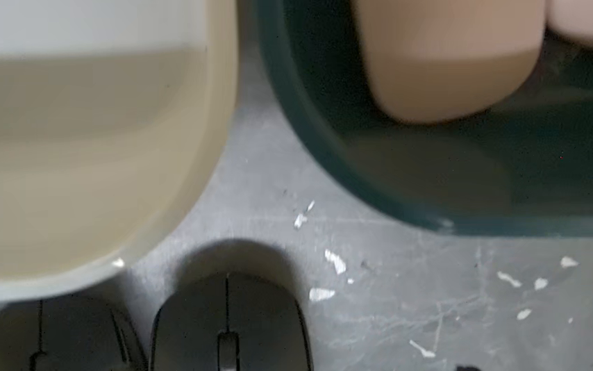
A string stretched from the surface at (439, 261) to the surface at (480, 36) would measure 9 cm.
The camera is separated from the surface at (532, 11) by 14 cm.
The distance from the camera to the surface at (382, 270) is 19 cm.
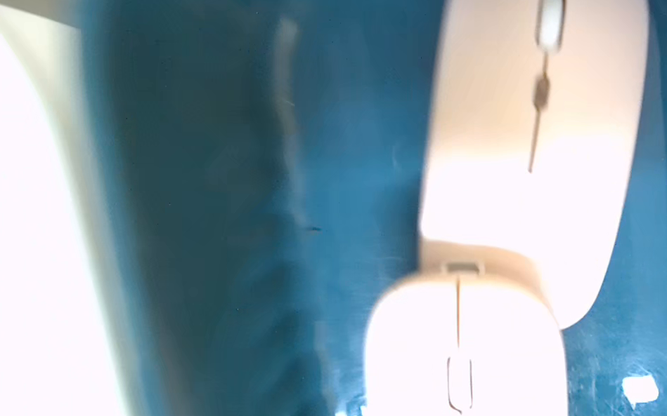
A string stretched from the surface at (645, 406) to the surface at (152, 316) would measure 15 cm.
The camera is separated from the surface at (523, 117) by 12 cm.
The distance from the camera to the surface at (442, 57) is 12 cm.
